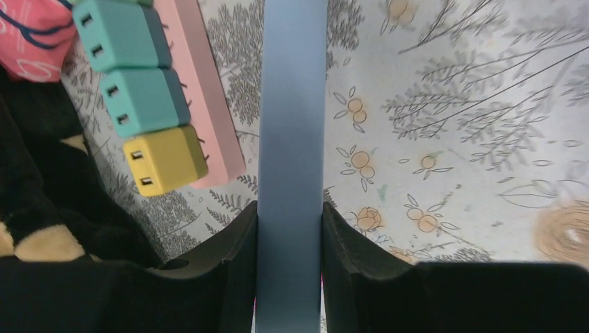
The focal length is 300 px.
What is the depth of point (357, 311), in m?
0.064
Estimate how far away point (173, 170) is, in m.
0.202
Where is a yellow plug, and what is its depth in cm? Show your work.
Location: (164, 155)
Edge pixels: (132, 172), (200, 146)
Apparent span = √((200 - 132)² + (172 - 146)²) = 73 px
Actual span ≈ 4.9 cm
Distance from the camera = focal length · actual span / apparent span = 300 · 4.9 / 73 = 20.1 cm
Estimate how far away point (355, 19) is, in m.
0.181
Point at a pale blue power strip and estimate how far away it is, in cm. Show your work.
Location: (295, 17)
Edge pixels: (259, 165), (322, 167)
Apparent span = √((322 - 259)² + (167 - 165)²) = 63 px
Actual span ≈ 2.6 cm
Distance from the camera = focal length · actual span / apparent span = 300 · 2.6 / 63 = 12.4 cm
